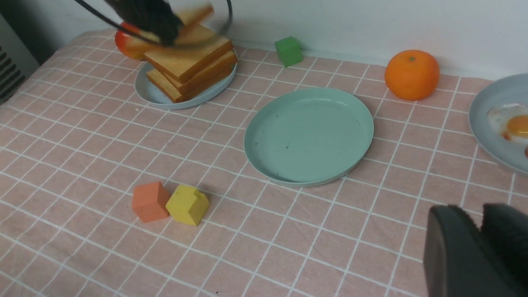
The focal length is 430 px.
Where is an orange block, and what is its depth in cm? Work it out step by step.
Location: (150, 195)
Opposite edges: (147, 183), (154, 220)
Size in pixels = √((154 - 147)² + (220 - 183)²) = 38 px
Physical size ≈ 4.9 cm
Distance from the camera = focal length × physical size / size in pixels = 430 × 4.9 / 38 = 55.4 cm
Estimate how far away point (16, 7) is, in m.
1.114
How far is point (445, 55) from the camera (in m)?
0.664
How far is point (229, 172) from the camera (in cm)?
60.9
